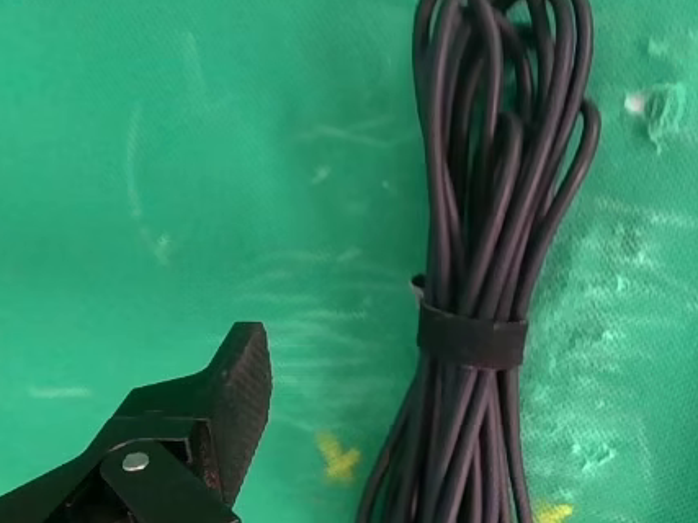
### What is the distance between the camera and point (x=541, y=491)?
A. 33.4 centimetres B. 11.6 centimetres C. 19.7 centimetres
C

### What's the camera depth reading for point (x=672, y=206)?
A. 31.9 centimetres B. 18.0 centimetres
B

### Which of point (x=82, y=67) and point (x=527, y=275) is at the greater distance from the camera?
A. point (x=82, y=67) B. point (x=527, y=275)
A

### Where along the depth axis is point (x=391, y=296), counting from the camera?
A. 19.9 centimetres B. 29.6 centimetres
A

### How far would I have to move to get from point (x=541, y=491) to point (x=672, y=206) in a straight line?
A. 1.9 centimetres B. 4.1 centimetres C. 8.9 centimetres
C

